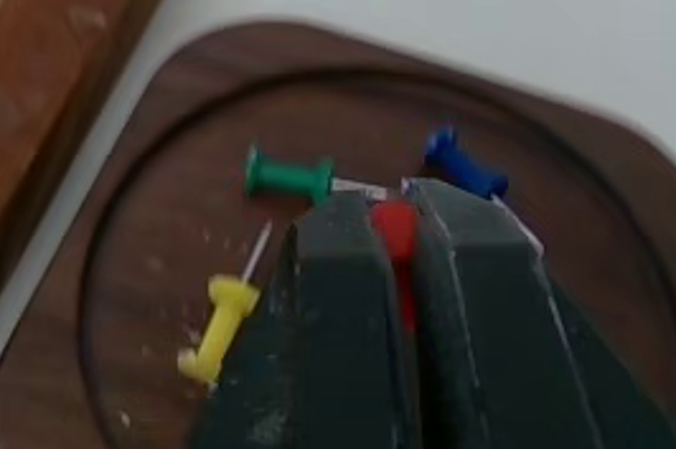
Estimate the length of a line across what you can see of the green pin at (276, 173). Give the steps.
Actual size ≈ 1.3 cm
Edges: (244, 170), (332, 180)
Apparent size = √((332 - 244)² + (180 - 170)²) = 89 px
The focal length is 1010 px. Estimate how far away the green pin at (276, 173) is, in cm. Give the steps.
Depth = focal length · actual size / apparent size = 1010 · 1.3 / 89 = 14.8 cm
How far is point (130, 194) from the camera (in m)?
0.140
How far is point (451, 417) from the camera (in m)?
0.068
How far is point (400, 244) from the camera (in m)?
0.088
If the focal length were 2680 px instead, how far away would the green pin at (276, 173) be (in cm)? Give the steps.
Depth = focal length · actual size / apparent size = 2680 · 1.3 / 89 = 39.1 cm
